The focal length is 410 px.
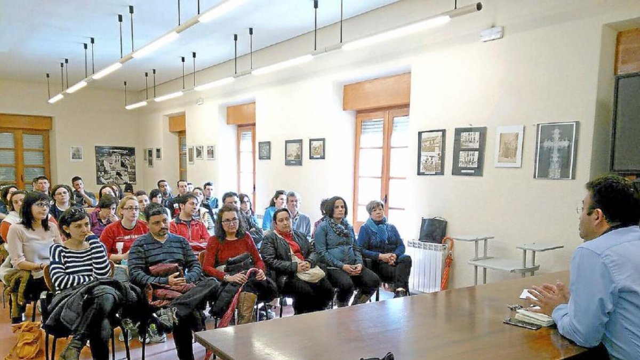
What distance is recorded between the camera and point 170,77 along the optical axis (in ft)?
30.9

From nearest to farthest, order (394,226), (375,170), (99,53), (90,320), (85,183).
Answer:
(90,320) → (394,226) → (375,170) → (99,53) → (85,183)

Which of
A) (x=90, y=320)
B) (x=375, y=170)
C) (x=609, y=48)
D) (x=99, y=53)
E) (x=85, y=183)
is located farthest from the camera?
(x=85, y=183)

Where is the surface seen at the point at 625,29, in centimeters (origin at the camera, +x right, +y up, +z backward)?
(257, 127, -346)

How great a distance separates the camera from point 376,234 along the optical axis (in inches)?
169

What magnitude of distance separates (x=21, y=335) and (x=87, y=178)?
8.38 m

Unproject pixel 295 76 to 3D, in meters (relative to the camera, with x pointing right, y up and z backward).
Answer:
(-0.39, 1.63, -6.43)

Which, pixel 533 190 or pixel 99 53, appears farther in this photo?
pixel 99 53

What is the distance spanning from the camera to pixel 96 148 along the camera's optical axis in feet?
35.0

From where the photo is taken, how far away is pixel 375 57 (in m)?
5.17

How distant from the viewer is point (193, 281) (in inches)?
124

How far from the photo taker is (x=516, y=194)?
3.98 m

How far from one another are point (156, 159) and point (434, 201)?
8286 mm

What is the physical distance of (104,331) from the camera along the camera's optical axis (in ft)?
8.80

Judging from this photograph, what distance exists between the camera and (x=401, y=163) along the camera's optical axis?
537 centimetres

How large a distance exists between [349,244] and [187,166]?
6.42m

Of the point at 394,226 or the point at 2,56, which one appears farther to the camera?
the point at 2,56

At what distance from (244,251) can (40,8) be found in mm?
4343

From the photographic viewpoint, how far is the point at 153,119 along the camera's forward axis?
1075 centimetres

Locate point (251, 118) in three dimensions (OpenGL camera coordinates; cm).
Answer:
(-129, 117, -776)

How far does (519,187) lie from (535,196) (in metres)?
0.17

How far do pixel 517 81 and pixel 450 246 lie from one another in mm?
1806

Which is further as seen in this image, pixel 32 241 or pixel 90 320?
pixel 32 241
